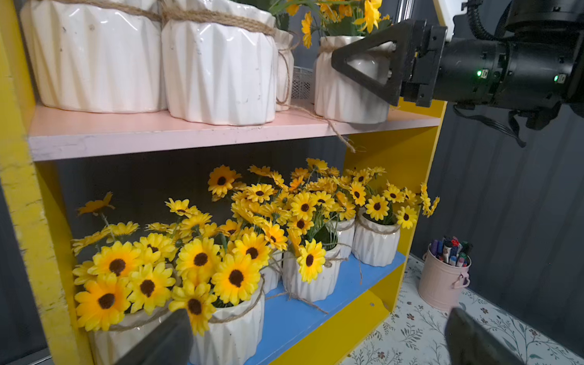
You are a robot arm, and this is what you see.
The estimated depth of the spot at (x=375, y=327) from the camera is 53.1 cm.
In this photo, of the spot at (x=360, y=312) and the spot at (x=115, y=248), the more distant one is the spot at (x=360, y=312).
The estimated distance from the spot at (x=73, y=86) to the spot at (x=293, y=208) is 24.9 cm.
By my estimate, the spot at (x=73, y=86) is 19.0 cm from the camera.
Measured from the camera, the spot at (x=293, y=208) is 36.3 cm away.
The distance from the camera to the spot at (x=488, y=168) comes out to 62.5 cm.
The range from the camera to the spot at (x=287, y=280) is 40.8 cm.
